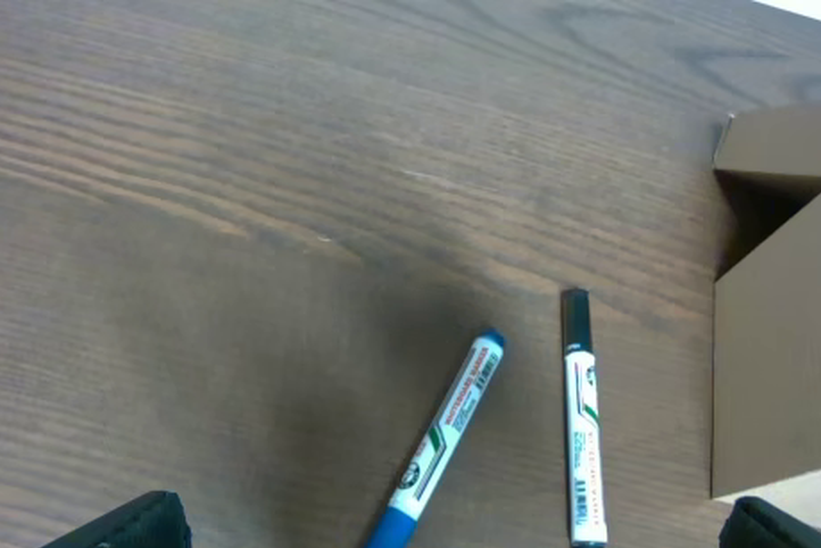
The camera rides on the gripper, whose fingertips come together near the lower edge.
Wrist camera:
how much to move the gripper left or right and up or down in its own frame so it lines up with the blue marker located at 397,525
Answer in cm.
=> left: 2.2, down: 11.6
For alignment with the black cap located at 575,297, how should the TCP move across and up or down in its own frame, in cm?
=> right: 6.9, down: 5.6
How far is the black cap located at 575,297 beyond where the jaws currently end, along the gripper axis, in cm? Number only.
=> 22.4
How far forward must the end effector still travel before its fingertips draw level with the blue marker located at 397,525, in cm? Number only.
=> 11.5
